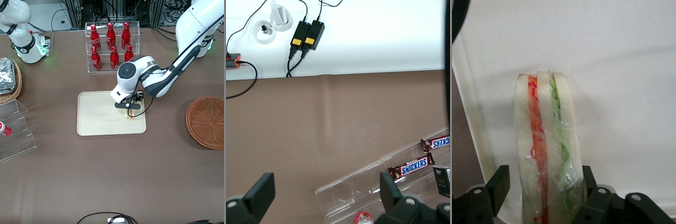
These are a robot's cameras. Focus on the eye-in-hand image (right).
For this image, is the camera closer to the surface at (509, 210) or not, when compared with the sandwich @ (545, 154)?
no
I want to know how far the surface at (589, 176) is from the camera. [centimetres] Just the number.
13.4
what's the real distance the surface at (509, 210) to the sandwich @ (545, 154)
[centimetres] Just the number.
14.1
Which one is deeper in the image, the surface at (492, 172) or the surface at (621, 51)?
surface at (492, 172)
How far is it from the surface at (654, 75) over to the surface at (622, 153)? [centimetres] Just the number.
8.8
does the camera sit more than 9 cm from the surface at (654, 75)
yes
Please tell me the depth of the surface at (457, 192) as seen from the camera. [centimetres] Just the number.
22.7
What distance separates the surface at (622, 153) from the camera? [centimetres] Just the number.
20.2
